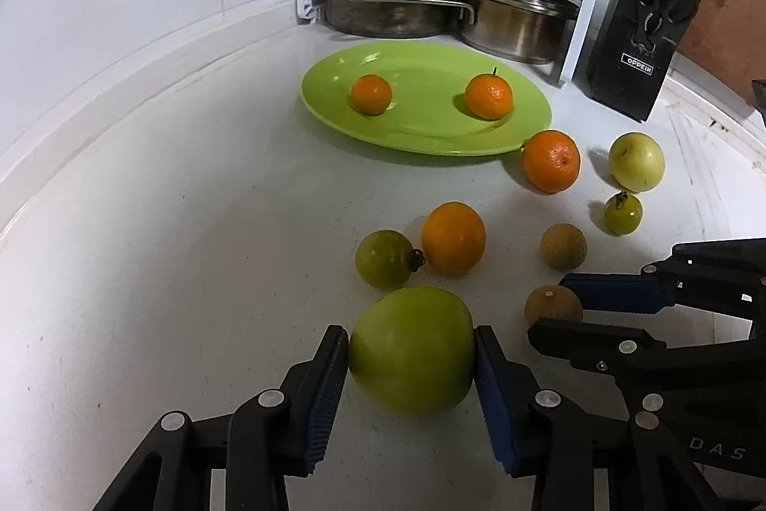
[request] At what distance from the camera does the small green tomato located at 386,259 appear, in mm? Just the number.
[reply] 156
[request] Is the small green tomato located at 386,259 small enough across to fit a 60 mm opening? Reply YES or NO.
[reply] YES
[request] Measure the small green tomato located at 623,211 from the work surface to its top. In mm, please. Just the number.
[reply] 27
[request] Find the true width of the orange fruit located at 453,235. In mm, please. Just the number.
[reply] 32
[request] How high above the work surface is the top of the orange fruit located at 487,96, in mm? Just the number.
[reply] 40
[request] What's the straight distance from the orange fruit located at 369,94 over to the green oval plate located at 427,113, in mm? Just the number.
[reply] 54
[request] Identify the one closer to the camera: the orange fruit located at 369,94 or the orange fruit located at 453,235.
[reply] orange fruit located at 453,235
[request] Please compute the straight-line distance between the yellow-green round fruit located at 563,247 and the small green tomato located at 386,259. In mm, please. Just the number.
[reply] 96
